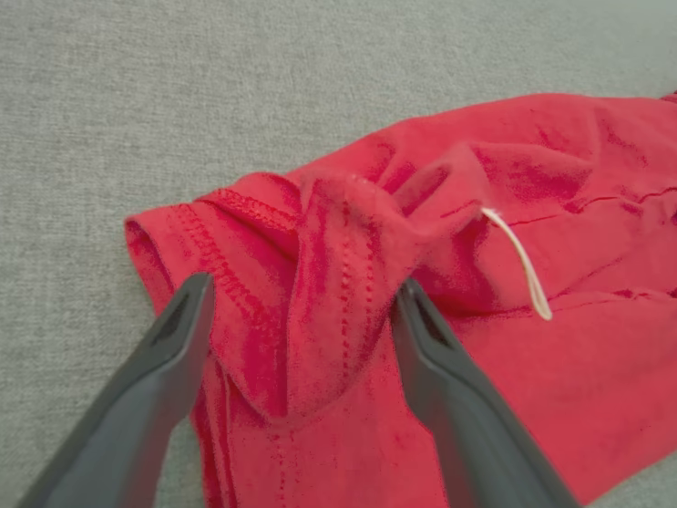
Q1. Quick one: depth of the surface at (x=6, y=163)? Answer in m. Round it.
A1. 0.13 metres

Q2. Nearer to camera: the surface at (x=651, y=338), or the surface at (x=106, y=38)?
A2. the surface at (x=106, y=38)

Q3. How far does the surface at (x=651, y=338) sit from the surface at (x=106, y=38)? Answer in m. Round it.
A3. 0.25 metres

Q4. Camera distance of the surface at (x=621, y=14)? Answer in m. Round it.
A4. 0.41 metres

